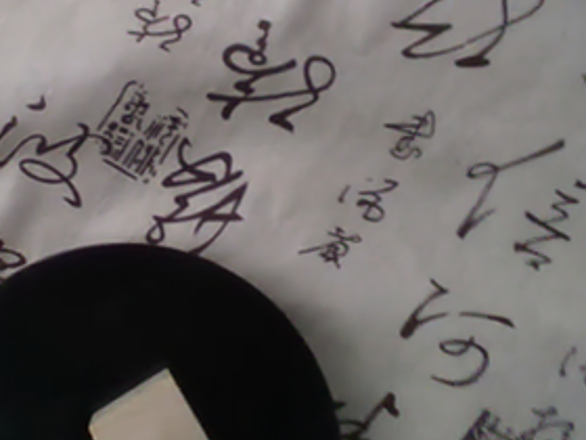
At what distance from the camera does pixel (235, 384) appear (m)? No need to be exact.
0.32

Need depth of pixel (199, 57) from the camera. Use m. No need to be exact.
0.34

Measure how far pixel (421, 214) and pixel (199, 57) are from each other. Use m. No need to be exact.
0.10

